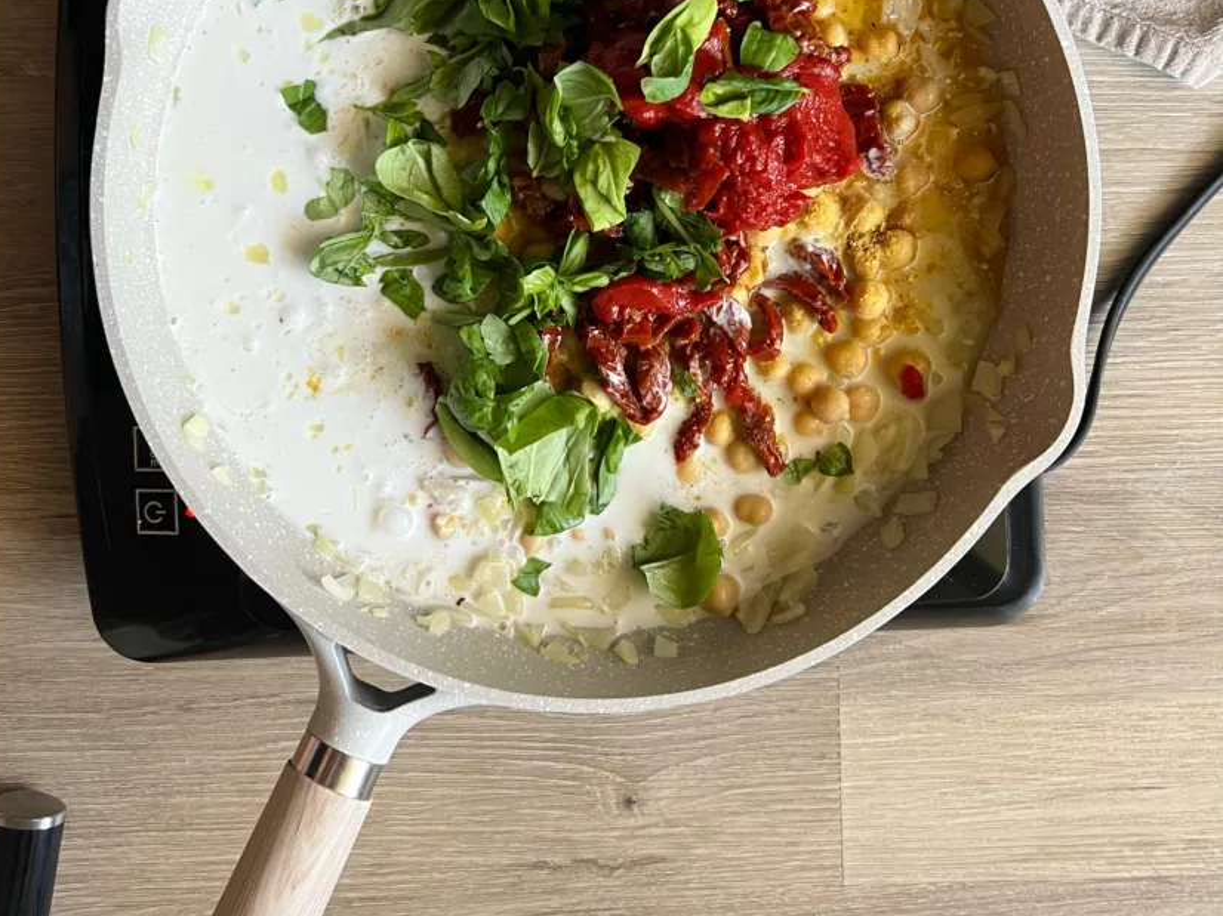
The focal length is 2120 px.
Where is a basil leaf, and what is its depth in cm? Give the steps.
Location: (551, 460)
Edge pixels: (547, 533), (554, 395)
Span in pixels = sqrt((554 - 547)^2 + (533 - 395)^2) = 138 px
Actual span: about 4.3 cm
Distance from the camera = focal length * actual span / span in pixels = 2120 * 4.3 / 138 = 66.1 cm
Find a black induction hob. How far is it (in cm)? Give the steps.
Location: (110, 450)
Edge pixels: (57, 215), (1043, 571)
Span in pixels = sqrt((1043 - 57)^2 + (571 - 215)^2) = 1048 px
Actual span: about 33.5 cm
Distance from the camera = focal length * actual span / span in pixels = 2120 * 33.5 / 1048 = 67.8 cm
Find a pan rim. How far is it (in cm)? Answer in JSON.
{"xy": [168, 446], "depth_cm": 64.3}
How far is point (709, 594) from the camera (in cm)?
68.1
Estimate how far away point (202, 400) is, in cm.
68.3
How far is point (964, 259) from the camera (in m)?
0.698
